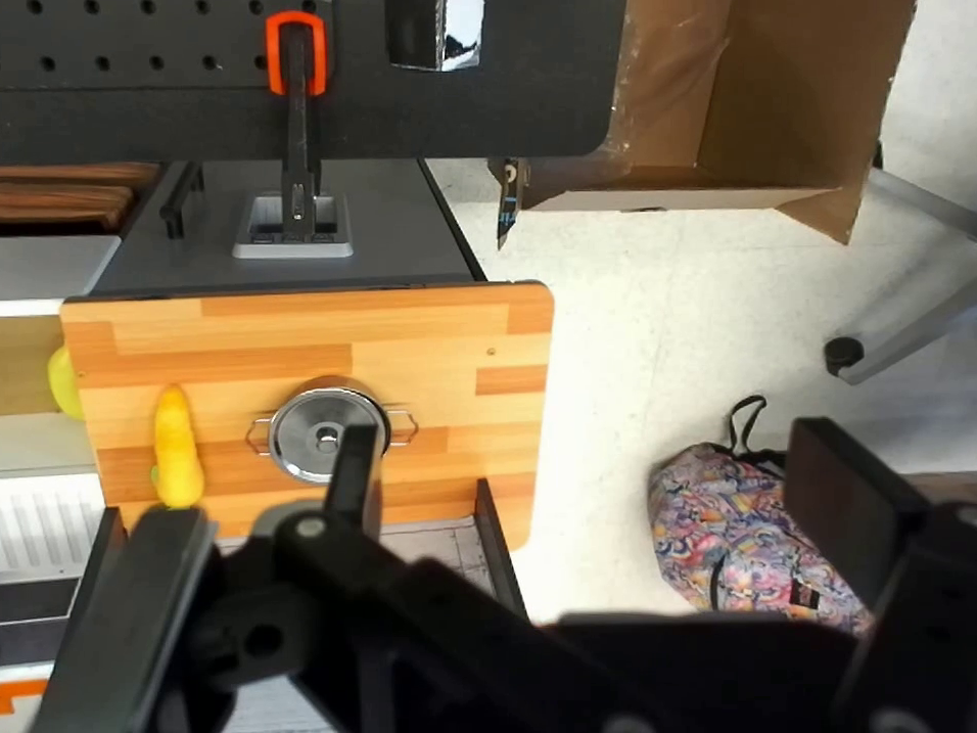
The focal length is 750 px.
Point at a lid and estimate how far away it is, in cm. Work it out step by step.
Location: (307, 432)
Endpoints: (272, 459), (380, 405)
Span in the image = sqrt((380 - 272)^2 + (459 - 405)^2) = 121 px
Actual span ≈ 10.3 cm
Distance from the camera = focal length * actual span / span in the image = 750 * 10.3 / 121 = 63.8 cm
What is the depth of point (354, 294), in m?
0.60
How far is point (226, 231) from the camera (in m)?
0.73
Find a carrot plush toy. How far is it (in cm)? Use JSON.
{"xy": [176, 441], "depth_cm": 61.0}
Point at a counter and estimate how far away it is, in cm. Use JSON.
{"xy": [429, 333], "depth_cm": 63.0}
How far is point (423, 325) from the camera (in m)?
0.62
